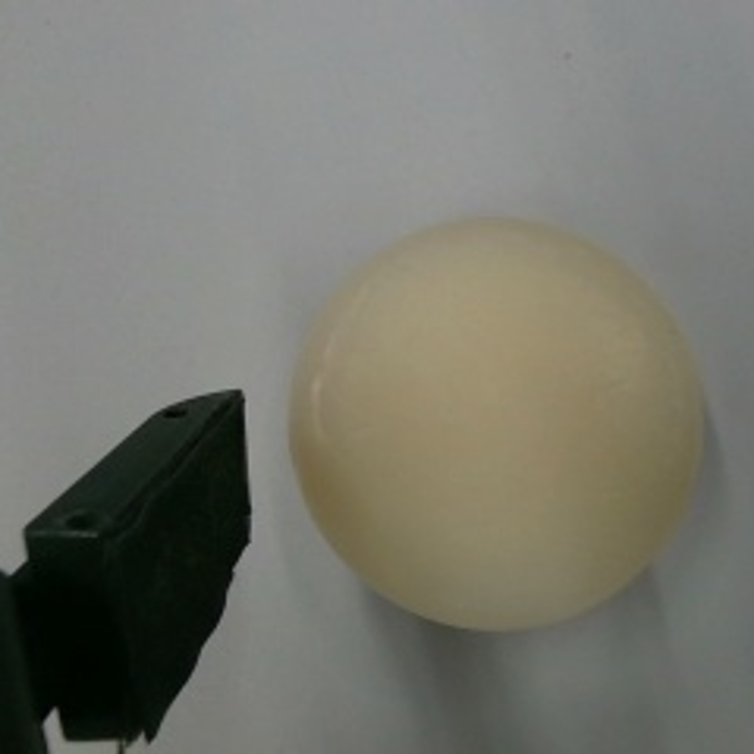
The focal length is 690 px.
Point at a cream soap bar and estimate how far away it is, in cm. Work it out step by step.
Pixel: (497, 425)
Edges: (290, 424), (702, 424)
Size in the image = 702 - 290 = 412 px
Physical size ≈ 6.3 cm
Depth = focal length · physical size / size in the image = 690 · 6.3 / 412 = 10.6 cm
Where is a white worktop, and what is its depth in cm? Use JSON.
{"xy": [92, 190], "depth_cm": 14.1}
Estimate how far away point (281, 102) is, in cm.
14.1
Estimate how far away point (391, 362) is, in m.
0.10
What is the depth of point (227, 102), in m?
0.14
